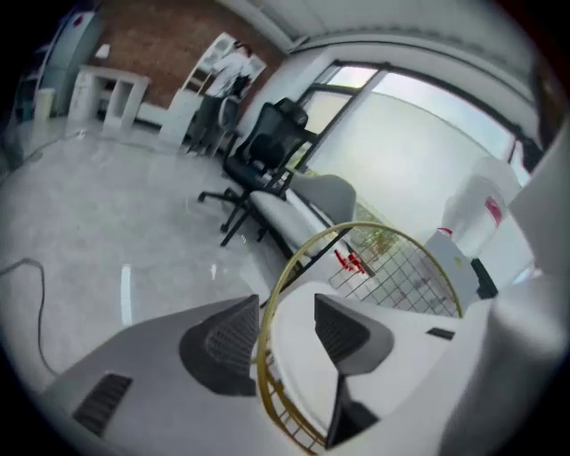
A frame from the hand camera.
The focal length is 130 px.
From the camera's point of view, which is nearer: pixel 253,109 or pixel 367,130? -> For pixel 253,109 versus pixel 367,130, closer to the camera is pixel 367,130.
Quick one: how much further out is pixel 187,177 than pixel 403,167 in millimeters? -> The depth offset of pixel 187,177 relative to pixel 403,167 is 303 millimetres.
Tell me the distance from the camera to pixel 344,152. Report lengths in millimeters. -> The depth of pixel 344,152 is 1284 millimetres.
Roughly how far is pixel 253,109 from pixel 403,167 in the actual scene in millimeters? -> distance from pixel 253,109 to pixel 403,167 is roughly 2705 millimetres
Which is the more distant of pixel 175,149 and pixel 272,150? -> Of pixel 175,149 and pixel 272,150, the camera is farther from pixel 175,149.
